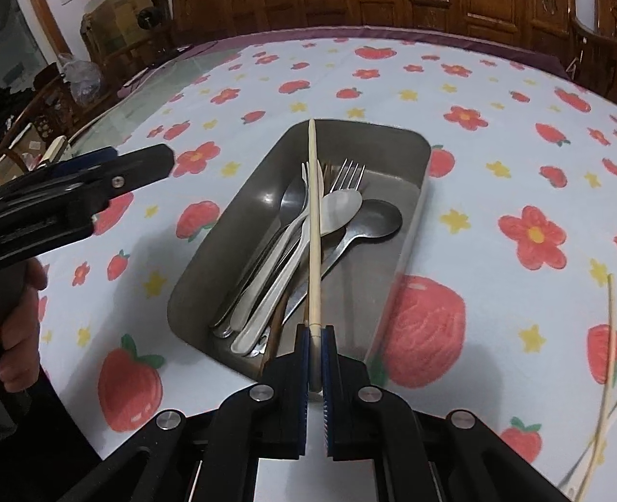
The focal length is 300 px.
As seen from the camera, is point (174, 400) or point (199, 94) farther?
point (199, 94)

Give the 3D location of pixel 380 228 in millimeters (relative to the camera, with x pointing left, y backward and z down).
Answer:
(-55, -223, -17)

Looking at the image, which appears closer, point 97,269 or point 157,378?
point 157,378

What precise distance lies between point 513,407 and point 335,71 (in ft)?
1.66

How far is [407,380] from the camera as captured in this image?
16.4cm

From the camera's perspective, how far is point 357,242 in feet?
0.74

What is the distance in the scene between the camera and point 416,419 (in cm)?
6.7

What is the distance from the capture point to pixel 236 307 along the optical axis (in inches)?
8.25

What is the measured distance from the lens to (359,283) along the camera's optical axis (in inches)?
8.17

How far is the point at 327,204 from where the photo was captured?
0.735 feet

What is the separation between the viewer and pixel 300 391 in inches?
3.18

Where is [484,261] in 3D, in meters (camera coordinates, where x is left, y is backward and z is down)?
(-0.133, -0.197, 0.007)

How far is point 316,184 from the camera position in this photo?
181 mm

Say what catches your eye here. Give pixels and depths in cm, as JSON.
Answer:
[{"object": "pale chopstick", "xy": [313, 225], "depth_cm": 16.3}, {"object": "steel tray", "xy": [407, 148], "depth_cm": 22.6}]

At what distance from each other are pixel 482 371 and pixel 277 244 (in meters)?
0.18

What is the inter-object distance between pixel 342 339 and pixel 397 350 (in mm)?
37

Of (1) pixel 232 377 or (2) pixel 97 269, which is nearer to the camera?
(1) pixel 232 377

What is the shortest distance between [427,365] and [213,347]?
147 mm
